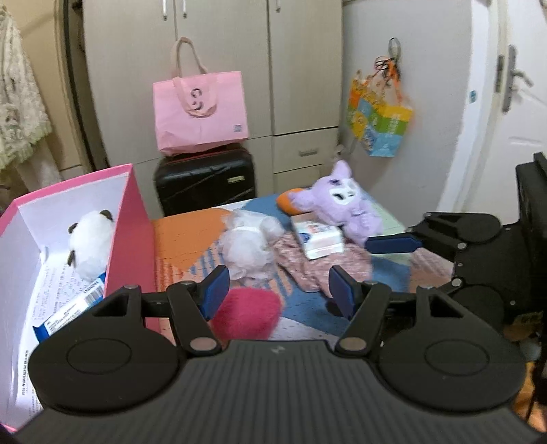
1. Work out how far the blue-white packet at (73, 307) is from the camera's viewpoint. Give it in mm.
It's about 181 mm away.
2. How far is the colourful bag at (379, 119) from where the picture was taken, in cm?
Maybe 72.7 cm.
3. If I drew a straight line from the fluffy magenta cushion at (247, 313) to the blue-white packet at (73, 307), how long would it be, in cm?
That's roughly 18.0 cm.
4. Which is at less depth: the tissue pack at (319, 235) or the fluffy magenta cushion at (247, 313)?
The fluffy magenta cushion is the nearer one.
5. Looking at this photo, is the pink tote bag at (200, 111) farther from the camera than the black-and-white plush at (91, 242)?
yes
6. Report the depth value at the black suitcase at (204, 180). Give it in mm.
I'd estimate 818 mm.
